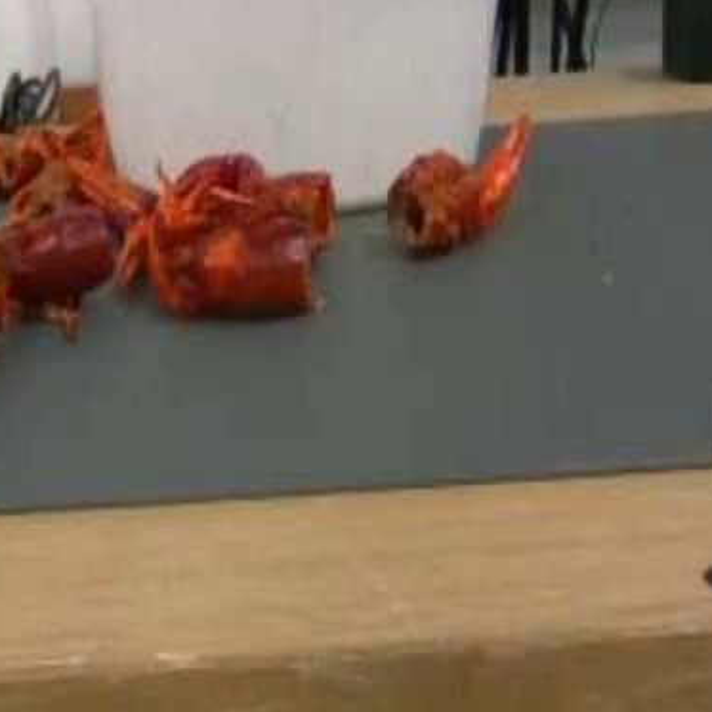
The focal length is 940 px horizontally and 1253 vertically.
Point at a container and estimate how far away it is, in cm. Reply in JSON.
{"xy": [329, 50], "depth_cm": 38.2}
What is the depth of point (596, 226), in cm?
37.0
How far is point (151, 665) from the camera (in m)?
0.166
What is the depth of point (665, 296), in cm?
29.5
